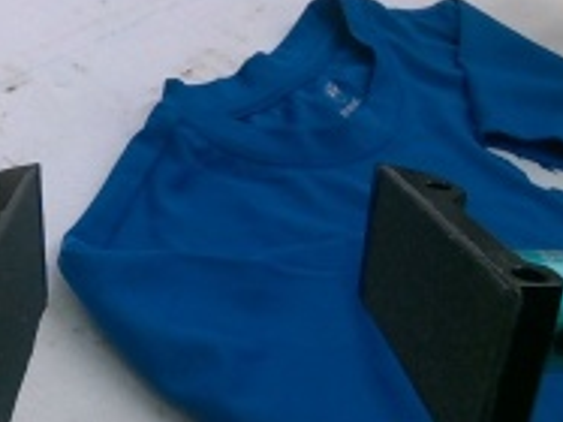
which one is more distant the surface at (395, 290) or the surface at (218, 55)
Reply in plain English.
The surface at (218, 55), by depth.

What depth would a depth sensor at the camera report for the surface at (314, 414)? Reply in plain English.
Maybe 17.9 centimetres.

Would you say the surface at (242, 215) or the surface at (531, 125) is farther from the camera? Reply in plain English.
The surface at (531, 125), by depth.

